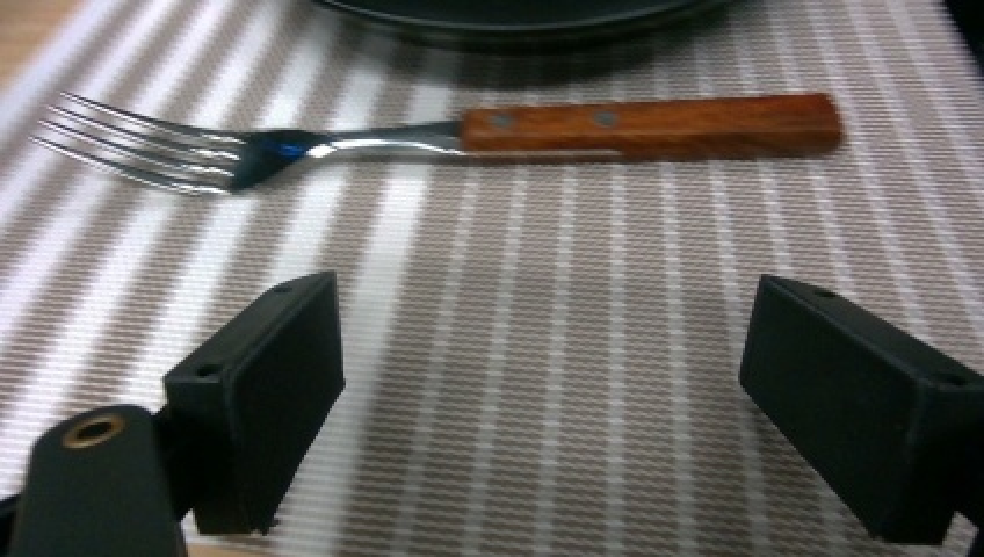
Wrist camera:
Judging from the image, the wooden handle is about 10 cm long.
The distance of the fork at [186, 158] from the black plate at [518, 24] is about 10 cm.
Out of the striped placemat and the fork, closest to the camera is the striped placemat.
